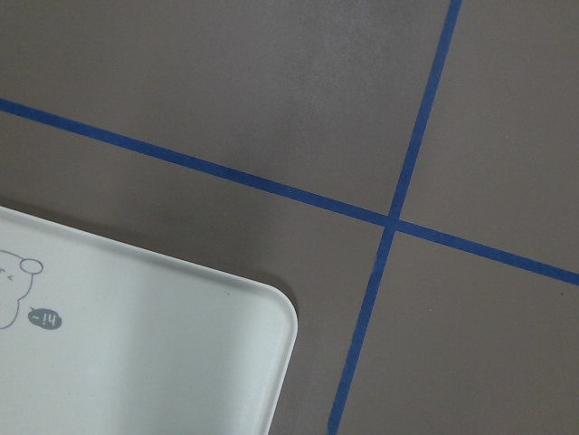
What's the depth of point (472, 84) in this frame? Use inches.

Roughly 14.7in.

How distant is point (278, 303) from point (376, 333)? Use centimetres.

Roughly 9.0cm in a straight line.

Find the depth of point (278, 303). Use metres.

The depth is 0.354m.

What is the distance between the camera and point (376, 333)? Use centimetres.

It's 36.1cm away.

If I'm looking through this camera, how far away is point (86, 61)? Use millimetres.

It's about 360mm away.

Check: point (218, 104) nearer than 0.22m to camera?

no

